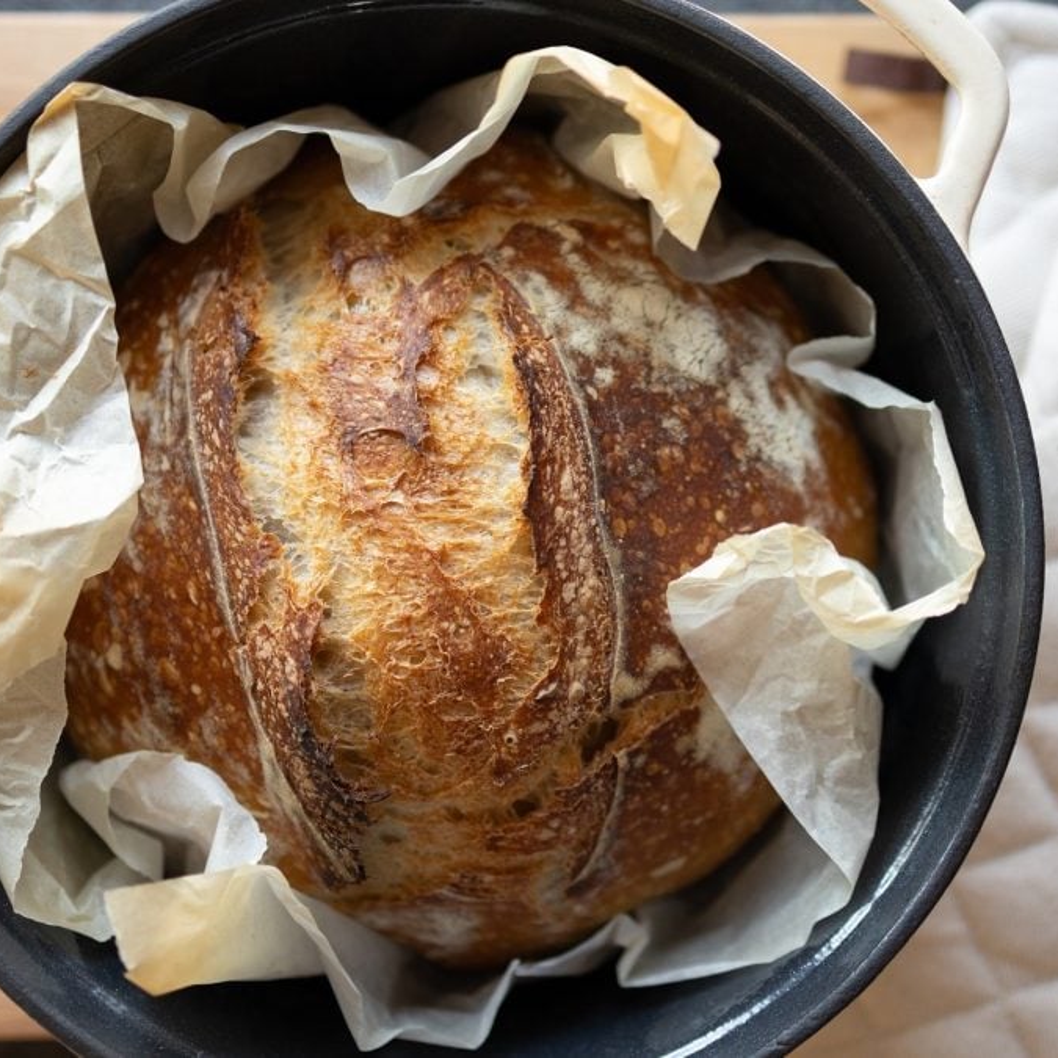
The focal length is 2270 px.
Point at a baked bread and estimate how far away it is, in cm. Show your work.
Pixel: (452, 541)
Edges: (439, 196), (463, 964)
Span in pixels = sqrt((463 - 439)**2 + (964 - 196)**2) = 768 px
Real span ~ 17.0 cm
Depth = focal length * real span / span in pixels = 2270 * 17.0 / 768 = 50.2 cm
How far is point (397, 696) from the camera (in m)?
0.492
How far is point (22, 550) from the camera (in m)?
0.479
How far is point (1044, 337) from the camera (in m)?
0.596
